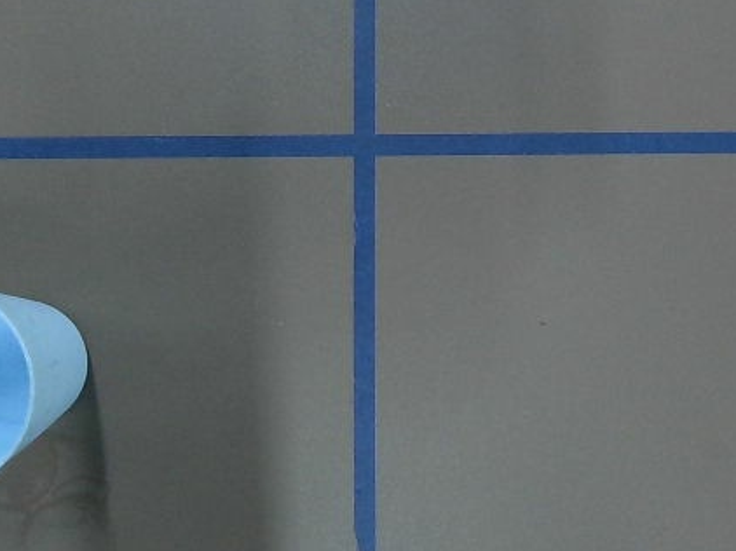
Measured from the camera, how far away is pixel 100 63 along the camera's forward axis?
37.3 centimetres

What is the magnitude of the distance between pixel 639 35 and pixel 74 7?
261 millimetres

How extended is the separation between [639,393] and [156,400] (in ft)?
0.735

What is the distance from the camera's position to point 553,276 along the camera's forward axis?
371 millimetres

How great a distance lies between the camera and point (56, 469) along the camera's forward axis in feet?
1.237

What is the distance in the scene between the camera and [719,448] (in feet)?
1.218

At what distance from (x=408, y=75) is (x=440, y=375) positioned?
0.458 ft

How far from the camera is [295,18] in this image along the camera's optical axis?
1.217 feet

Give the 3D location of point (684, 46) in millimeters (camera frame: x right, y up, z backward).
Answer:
(146, 106, -369)

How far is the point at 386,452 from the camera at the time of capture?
0.374 m

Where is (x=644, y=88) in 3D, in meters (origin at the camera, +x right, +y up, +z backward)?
(0.128, 0.087, -0.369)

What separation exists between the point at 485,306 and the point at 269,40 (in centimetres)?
15.8

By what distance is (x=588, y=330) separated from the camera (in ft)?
1.219

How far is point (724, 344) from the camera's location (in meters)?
0.371

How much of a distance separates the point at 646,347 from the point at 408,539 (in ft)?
0.464

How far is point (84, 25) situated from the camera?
0.373 m

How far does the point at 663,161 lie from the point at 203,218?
0.704ft

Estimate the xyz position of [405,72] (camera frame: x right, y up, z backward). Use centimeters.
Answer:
(1.7, 9.4, -37.1)
